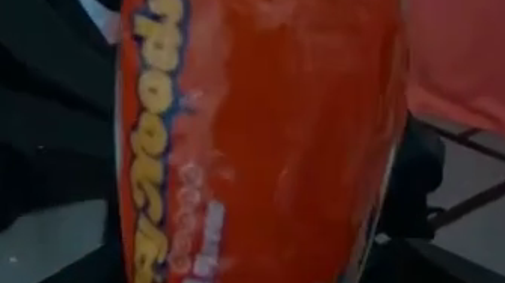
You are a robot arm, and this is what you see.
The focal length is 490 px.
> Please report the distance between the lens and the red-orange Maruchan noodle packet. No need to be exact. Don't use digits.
six centimetres
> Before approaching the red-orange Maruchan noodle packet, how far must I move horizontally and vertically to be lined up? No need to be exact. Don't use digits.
left by one centimetre; up by five centimetres
